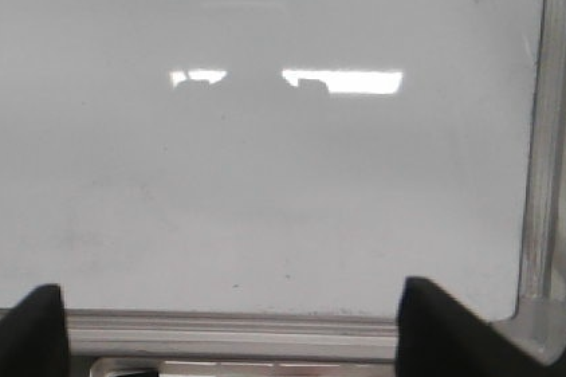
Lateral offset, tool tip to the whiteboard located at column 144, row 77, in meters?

0.035 m left

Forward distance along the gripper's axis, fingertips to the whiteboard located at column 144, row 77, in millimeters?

~157 mm

